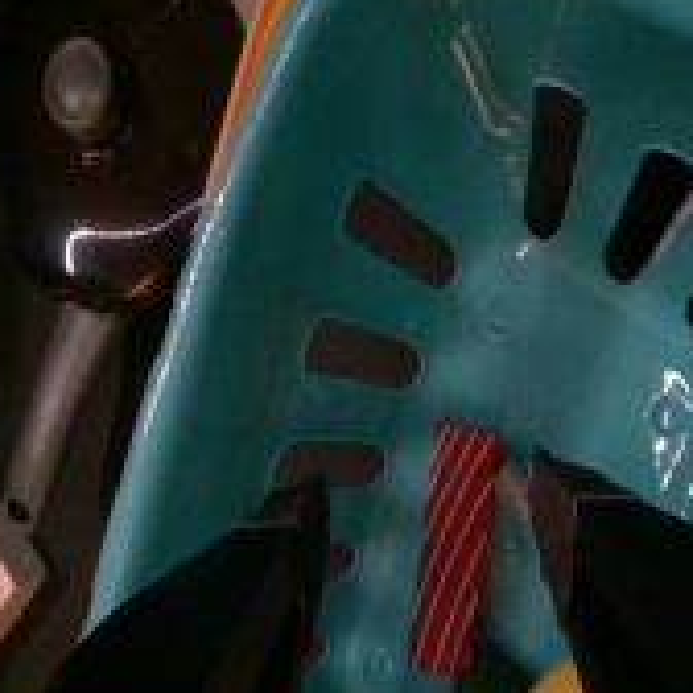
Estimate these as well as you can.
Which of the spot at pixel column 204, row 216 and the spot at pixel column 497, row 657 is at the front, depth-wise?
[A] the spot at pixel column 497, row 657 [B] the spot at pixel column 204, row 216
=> B
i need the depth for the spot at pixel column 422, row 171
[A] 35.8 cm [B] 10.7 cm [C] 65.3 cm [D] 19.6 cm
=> D
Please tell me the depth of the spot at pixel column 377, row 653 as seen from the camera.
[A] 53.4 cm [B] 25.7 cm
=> B
